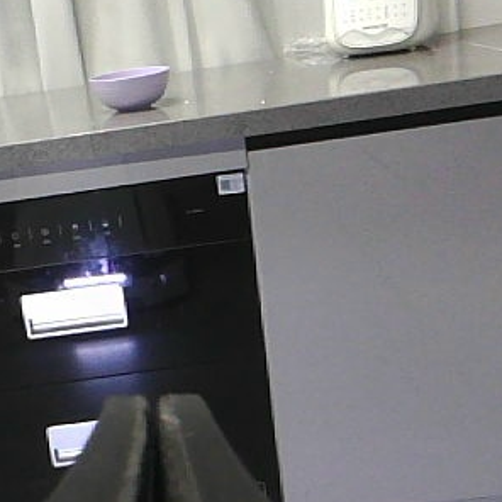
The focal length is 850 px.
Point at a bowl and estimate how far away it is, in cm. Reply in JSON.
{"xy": [128, 89], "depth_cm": 131.9}
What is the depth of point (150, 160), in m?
1.250
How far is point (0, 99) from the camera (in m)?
1.778
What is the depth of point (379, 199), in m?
1.265
